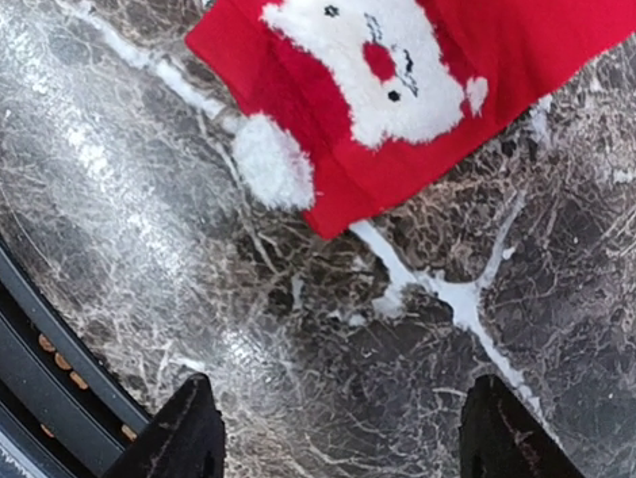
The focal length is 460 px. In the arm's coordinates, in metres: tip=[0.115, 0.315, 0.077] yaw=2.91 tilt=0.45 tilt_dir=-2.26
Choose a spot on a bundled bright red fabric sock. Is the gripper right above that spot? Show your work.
Bundled bright red fabric sock: pixel (389, 38)
Spot straight below the gripper: (300, 293)
Error right in the picture: about 0.023 m
Error up in the picture: about 0.075 m
Picture right, in the arm's axes = (cos(yaw), sin(yaw)) = (cos(2.91), sin(2.91)) = (-0.973, 0.230)
Picture up, in the arm's axes = (-sin(yaw), cos(yaw)) = (-0.230, -0.973)
Move = error right * picture right + error up * picture up = 0.023 * (-0.973, 0.230) + 0.075 * (-0.230, -0.973) = (-0.040, -0.068) m
Goal = tip + move = (0.115, 0.315) + (-0.040, -0.068) = (0.075, 0.247) m
Distance to move = sqrt((-0.040)^2 + (-0.068)^2) = 0.079 m
Lined up (within 0.02 m)? 0.079 >= 0.02, so no
